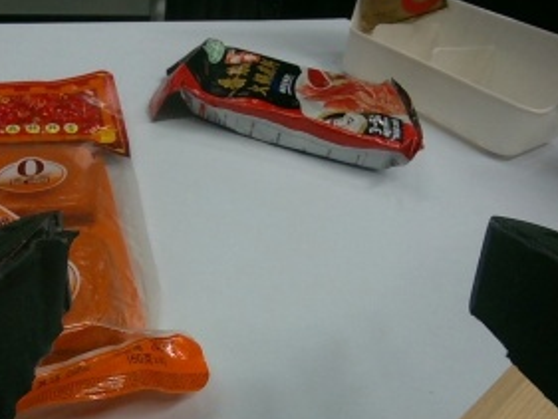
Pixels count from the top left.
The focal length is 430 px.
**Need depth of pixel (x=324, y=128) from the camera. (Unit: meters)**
0.319

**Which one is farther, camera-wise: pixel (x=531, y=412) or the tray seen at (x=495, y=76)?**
tray seen at (x=495, y=76)

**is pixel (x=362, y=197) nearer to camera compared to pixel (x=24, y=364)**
No

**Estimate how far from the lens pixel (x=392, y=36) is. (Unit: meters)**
0.495

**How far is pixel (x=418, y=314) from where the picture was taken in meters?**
0.234

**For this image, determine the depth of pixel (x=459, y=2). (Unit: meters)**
0.524

